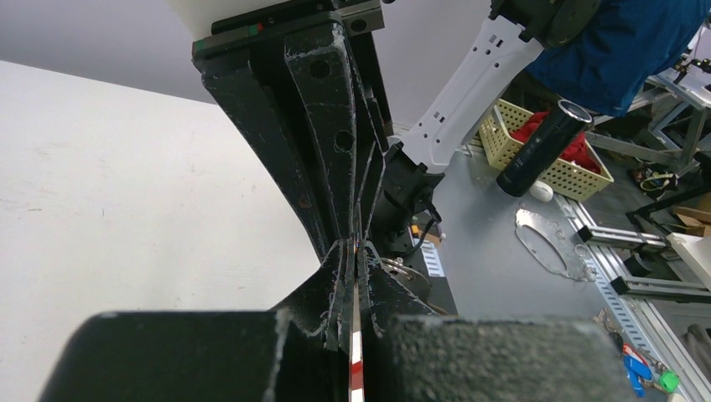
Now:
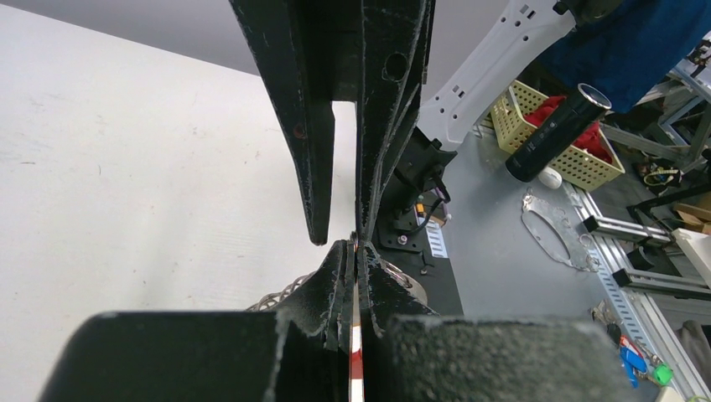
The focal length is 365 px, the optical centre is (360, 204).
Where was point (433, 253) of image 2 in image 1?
[430, 272]
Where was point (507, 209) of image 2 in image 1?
[501, 225]
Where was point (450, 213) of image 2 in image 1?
[445, 233]
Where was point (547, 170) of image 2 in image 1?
[538, 184]
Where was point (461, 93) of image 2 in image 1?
[442, 118]
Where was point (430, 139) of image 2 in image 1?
[416, 163]
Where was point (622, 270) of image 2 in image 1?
[619, 278]
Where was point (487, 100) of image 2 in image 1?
[468, 124]
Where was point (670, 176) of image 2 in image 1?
[666, 180]
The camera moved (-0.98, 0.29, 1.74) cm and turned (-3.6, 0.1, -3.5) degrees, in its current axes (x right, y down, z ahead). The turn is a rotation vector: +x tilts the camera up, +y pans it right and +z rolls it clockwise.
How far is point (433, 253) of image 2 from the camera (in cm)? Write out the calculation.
In image 1: (430, 272)
Lens distortion: small
With the camera's turn undone = (430, 272) rotated by (3.6, -0.1, 3.5) degrees = (425, 253)
Disparity in x = 425 - 433 = -8 px, too small to triangulate
Estimated depth: about 55.5 cm
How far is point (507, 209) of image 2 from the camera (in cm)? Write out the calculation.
In image 1: (501, 225)
Lens distortion: small
With the camera's turn undone = (501, 225) rotated by (3.6, -0.1, 3.5) degrees = (499, 211)
Disparity in x = 499 - 507 = -8 px, too small to triangulate
Estimated depth: about 70.1 cm
